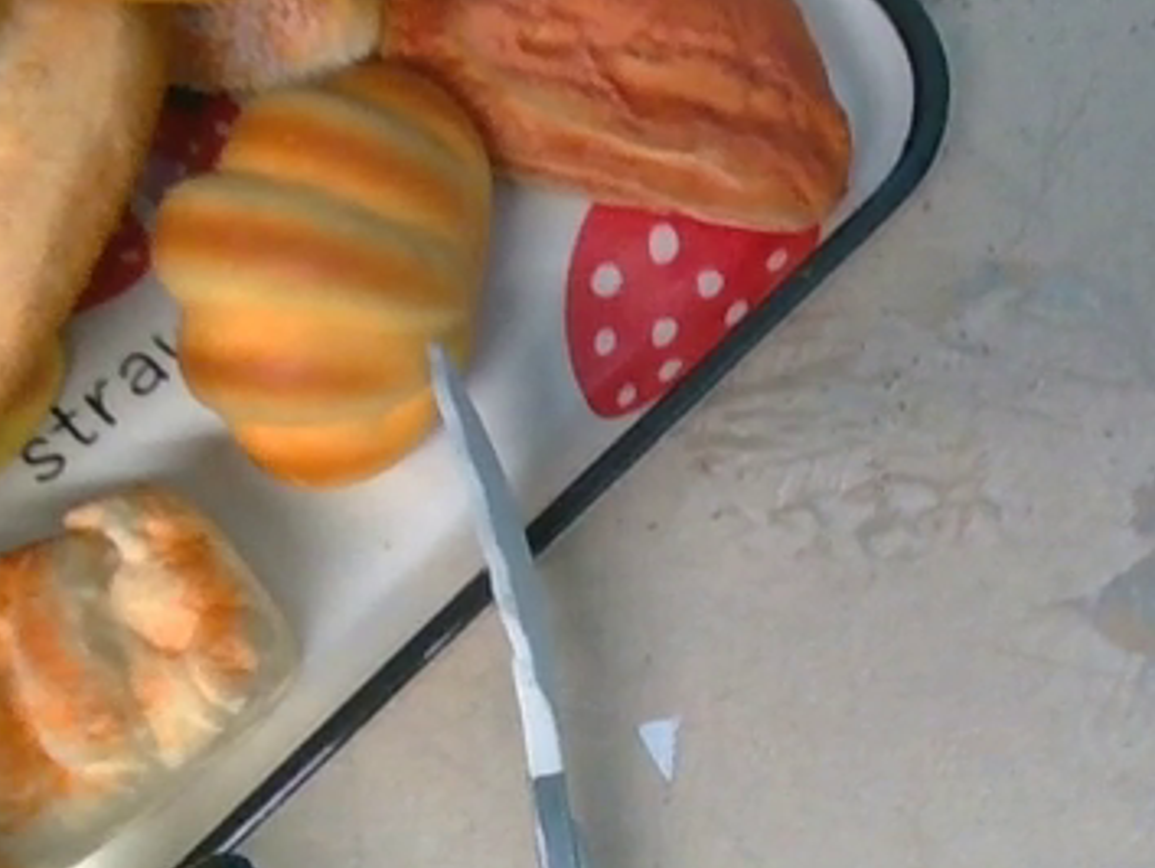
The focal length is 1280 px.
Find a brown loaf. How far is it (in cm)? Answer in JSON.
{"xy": [324, 249], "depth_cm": 25.9}
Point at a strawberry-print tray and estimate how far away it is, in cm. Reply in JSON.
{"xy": [621, 311], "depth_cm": 31.1}
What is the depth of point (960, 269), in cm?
31.7
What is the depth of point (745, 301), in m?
0.304
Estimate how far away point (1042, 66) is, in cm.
33.0
